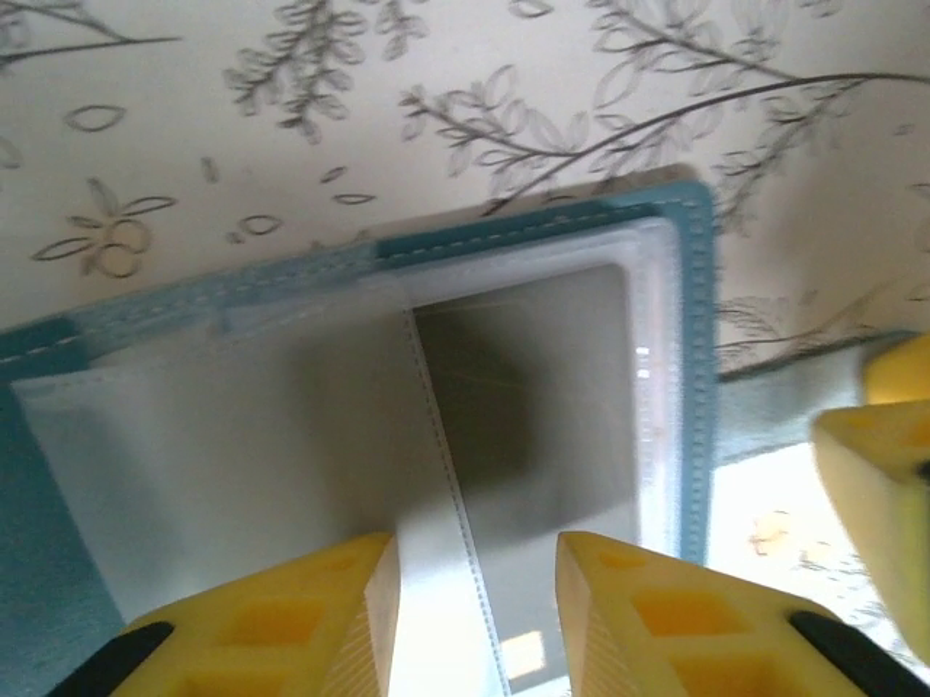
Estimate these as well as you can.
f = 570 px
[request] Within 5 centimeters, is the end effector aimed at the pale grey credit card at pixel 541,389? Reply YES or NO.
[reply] YES
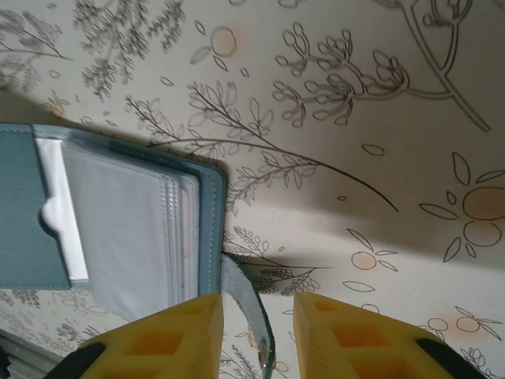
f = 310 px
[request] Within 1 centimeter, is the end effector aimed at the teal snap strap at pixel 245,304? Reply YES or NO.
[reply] NO
